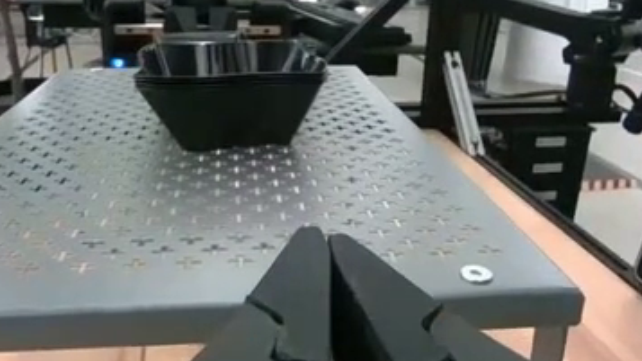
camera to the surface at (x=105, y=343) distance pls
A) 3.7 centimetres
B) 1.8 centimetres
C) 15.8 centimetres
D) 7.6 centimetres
C

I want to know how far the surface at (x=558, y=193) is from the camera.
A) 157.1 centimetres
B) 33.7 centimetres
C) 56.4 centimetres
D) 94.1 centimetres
D

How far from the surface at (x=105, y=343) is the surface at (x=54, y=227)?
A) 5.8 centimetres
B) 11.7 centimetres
A

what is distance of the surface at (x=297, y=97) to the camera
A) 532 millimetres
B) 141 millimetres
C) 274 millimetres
C

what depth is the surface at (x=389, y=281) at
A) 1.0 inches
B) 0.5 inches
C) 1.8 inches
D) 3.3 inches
D

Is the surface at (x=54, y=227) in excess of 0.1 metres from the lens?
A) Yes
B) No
A

